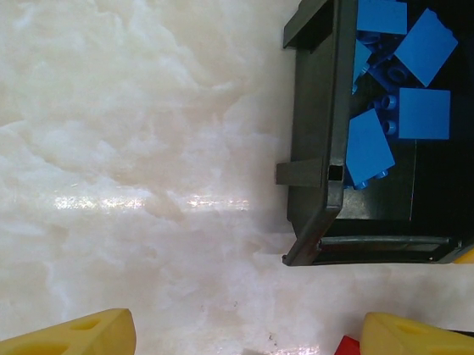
<question>If pixel rows were numbered from the bottom of the photo upward, which of the blue plastic brick at x=429, y=44 or the blue lego at x=370, y=158 would sit on a lower-numbered row?
[A] the blue lego
[B] the blue plastic brick</question>
<answer>[A] the blue lego</answer>
<question>Would the black plastic bin at x=449, y=194 have to move leftward in the picture to reach its centre?
[A] no
[B] yes</question>
<answer>[B] yes</answer>
<question>I want a half-size crop that includes the blue lego at x=370, y=158. Which half do I discard, right or left?
[A] left
[B] right</question>
<answer>[A] left</answer>
<question>If fog creeps into the image from the bottom edge, which of the blue lego at x=370, y=158 or the blue plastic brick at x=429, y=44 is swallowed first?
[A] the blue plastic brick
[B] the blue lego</question>
<answer>[B] the blue lego</answer>
